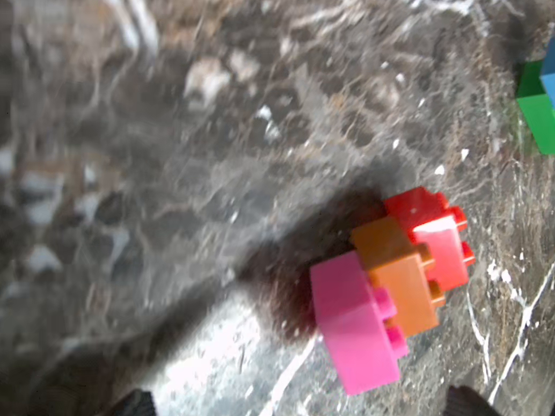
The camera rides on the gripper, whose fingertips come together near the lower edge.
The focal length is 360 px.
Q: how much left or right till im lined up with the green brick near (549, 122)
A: From here, 0.183 meters to the right.
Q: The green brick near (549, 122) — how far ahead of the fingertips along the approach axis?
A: 0.192 meters in the pointing direction.
